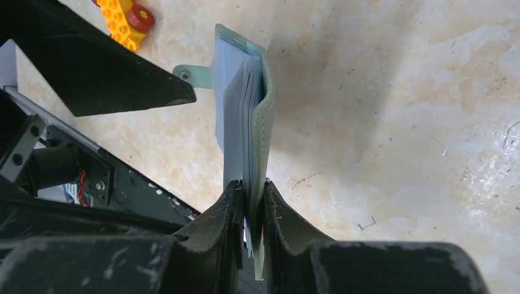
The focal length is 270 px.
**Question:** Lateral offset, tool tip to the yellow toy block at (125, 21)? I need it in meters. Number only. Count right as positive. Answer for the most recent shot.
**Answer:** -0.143

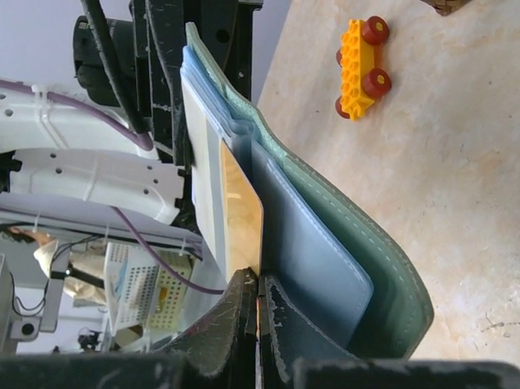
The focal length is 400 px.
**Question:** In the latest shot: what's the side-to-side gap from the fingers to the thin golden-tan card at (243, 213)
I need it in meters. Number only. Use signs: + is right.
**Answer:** -0.004

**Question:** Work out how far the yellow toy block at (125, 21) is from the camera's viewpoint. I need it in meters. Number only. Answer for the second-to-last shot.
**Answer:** 0.289

